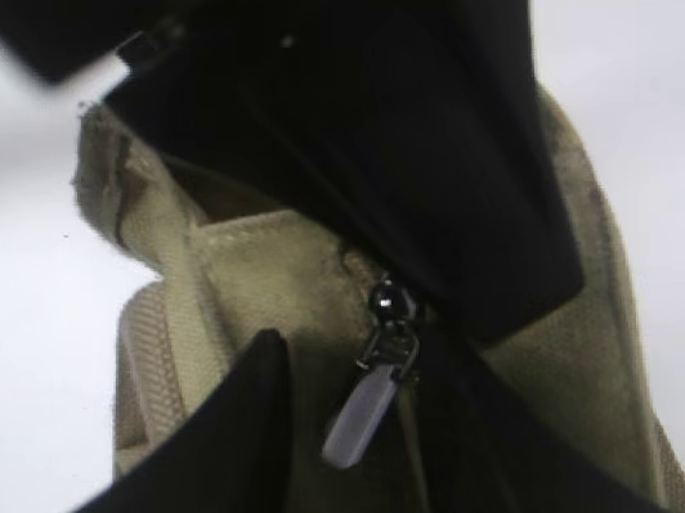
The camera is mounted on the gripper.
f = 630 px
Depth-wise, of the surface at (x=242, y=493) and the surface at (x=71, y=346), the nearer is the surface at (x=242, y=493).
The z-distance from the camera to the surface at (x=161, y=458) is 7.9cm.
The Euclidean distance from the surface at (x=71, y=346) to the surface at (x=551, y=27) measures 30.3cm.
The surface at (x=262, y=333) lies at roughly 11.6cm from the camera.
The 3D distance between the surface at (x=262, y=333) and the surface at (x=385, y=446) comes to 3.2cm.
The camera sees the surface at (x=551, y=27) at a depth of 35.0cm.
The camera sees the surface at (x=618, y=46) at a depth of 34.6cm.
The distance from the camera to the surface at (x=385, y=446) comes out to 11.9cm.
